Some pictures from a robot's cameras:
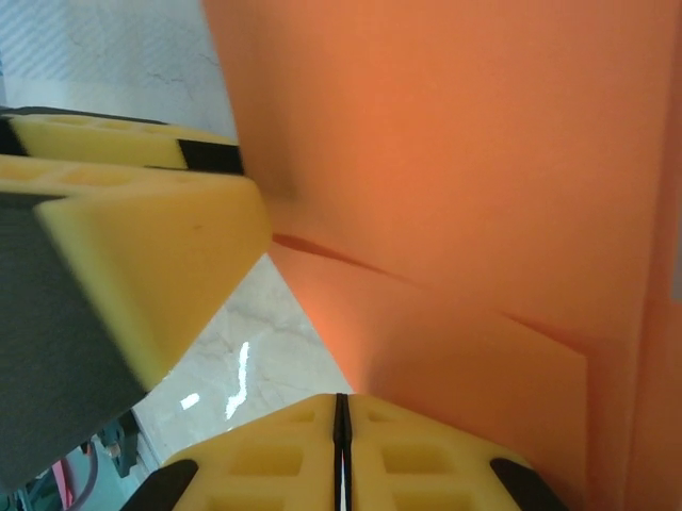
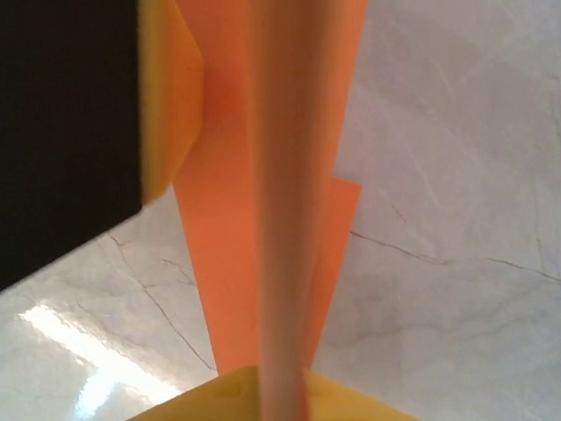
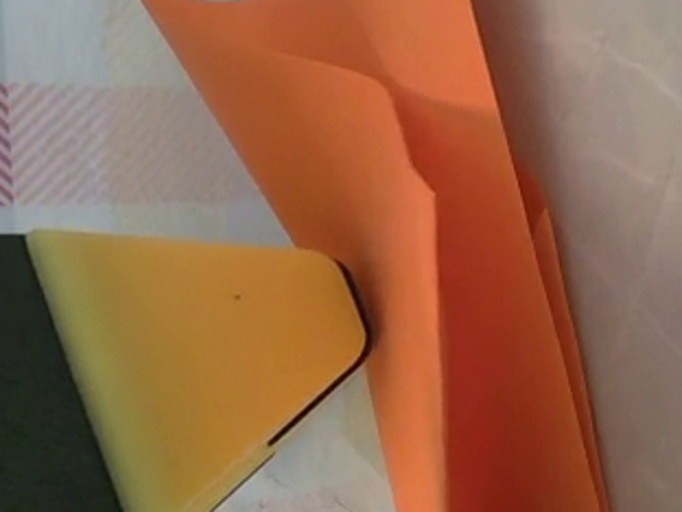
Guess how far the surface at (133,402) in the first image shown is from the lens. 7.2cm
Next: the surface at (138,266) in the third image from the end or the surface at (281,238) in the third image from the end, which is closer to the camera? The surface at (138,266) in the third image from the end
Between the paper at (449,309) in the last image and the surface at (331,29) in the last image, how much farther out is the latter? 2.9cm
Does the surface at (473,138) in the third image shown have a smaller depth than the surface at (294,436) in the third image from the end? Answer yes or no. No
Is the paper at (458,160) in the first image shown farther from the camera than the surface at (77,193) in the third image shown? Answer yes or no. No
